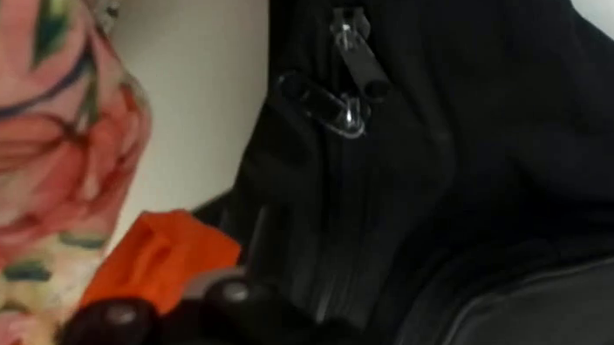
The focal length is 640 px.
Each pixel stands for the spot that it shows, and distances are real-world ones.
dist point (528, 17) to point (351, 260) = 10.5 cm
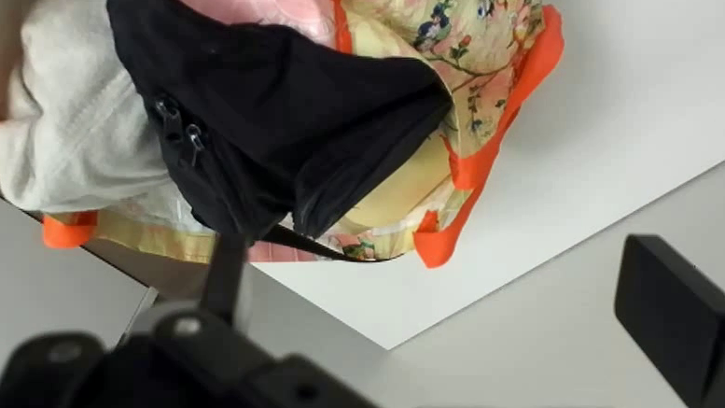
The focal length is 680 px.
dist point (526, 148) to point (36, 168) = 55.6 cm
